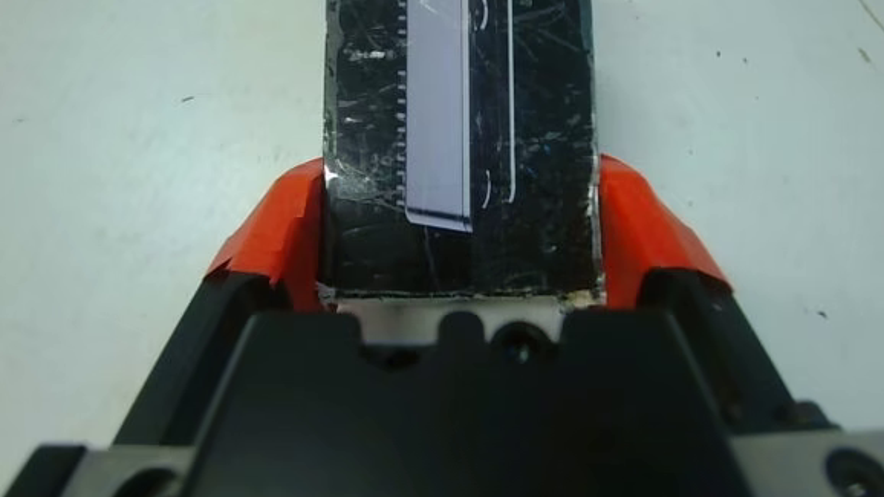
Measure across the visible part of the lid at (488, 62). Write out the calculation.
Physical size ≈ 6.1 cm
Edges: (326, 62), (591, 62)
Size in the image = 591 - 326 = 265 px
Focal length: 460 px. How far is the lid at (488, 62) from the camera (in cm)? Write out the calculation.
Depth = focal length · physical size / size in the image = 460 · 6.1 / 265 = 10.6 cm
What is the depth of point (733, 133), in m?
0.152
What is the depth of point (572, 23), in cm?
10.7
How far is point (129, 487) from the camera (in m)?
0.050
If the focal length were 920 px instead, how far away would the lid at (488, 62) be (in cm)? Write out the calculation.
Depth = focal length · physical size / size in the image = 920 · 6.1 / 265 = 21.2 cm
